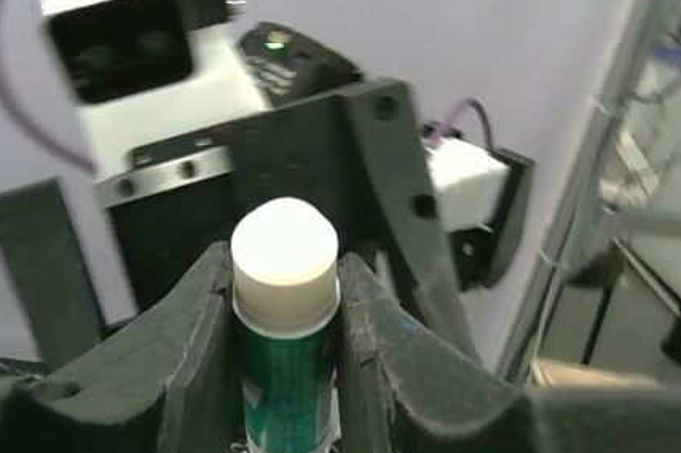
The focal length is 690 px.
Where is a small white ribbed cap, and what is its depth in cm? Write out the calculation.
Pixel: (283, 243)
Edge pixels: (284, 198), (284, 332)
Apparent size = 332 - 198 = 134 px
Actual size: about 2.2 cm
Depth = focal length * actual size / apparent size = 690 * 2.2 / 134 = 11.3 cm
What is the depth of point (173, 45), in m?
0.224
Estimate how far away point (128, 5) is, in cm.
20.6
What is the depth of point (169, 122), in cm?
23.3
